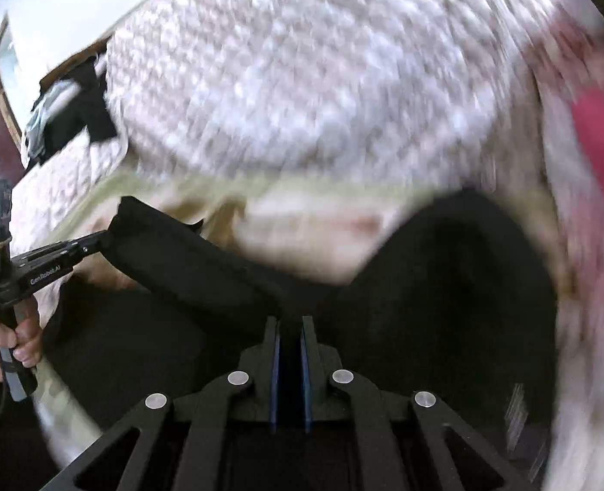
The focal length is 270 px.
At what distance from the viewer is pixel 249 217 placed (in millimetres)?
370

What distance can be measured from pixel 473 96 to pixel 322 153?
0.880ft

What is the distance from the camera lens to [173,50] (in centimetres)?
39.6

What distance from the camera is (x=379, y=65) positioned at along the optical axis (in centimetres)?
30.0

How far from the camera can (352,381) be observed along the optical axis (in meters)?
0.07

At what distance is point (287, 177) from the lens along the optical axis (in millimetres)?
415

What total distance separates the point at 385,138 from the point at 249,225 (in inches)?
9.75

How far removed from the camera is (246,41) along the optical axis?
1.189ft

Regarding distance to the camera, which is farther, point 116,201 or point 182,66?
point 116,201

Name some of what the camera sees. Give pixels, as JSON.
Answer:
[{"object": "pants", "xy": [440, 293]}]

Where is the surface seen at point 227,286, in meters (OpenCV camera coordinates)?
(-0.046, 0.025, 0.157)

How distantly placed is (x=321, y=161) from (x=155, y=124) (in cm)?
38.0

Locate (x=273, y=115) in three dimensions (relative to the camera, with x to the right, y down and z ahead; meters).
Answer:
(-0.046, -0.222, 0.413)

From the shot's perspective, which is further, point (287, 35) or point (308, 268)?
point (287, 35)

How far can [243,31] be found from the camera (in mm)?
351

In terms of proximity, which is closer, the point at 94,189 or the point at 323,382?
the point at 323,382

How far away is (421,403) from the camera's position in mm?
61

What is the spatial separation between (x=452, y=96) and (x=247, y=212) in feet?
1.19
